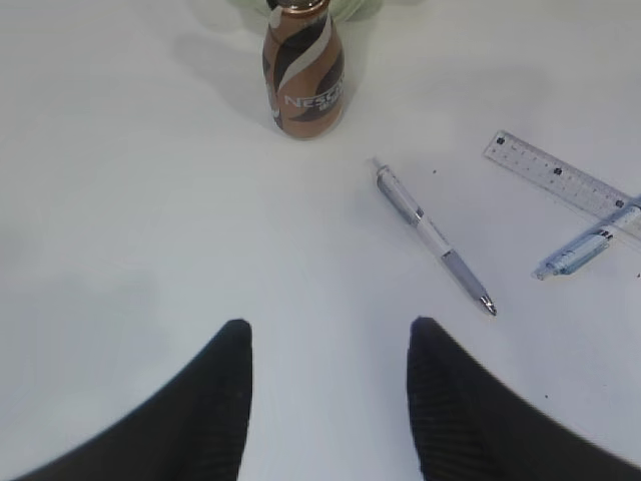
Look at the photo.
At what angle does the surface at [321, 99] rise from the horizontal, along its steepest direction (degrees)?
87 degrees
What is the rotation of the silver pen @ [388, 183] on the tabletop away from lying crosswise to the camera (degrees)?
55 degrees
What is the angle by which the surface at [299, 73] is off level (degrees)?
79 degrees
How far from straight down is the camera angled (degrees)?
15 degrees
